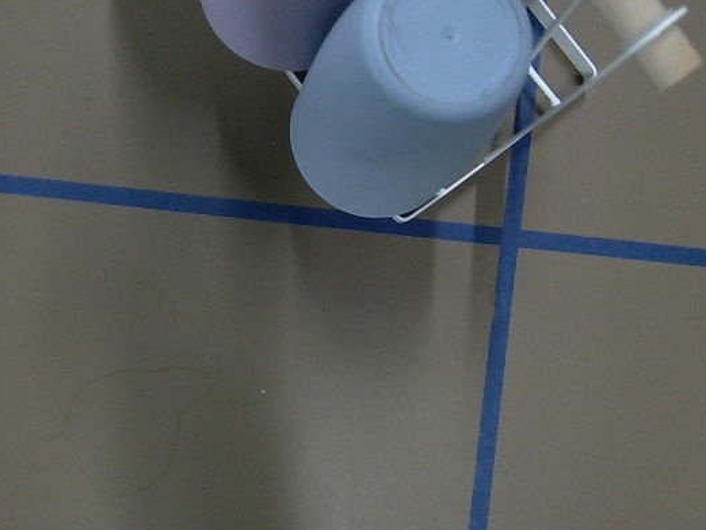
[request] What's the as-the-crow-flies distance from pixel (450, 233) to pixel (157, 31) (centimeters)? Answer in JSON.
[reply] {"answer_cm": 19.3}
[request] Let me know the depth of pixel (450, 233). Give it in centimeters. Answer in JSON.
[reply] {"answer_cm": 34.3}
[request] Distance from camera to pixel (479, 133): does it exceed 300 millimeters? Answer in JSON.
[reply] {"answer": false}
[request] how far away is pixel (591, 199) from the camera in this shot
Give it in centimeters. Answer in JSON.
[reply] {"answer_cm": 34.6}
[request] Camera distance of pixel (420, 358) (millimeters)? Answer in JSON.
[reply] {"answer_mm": 345}
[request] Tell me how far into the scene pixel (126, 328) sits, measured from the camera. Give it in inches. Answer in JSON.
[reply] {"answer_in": 13.3}
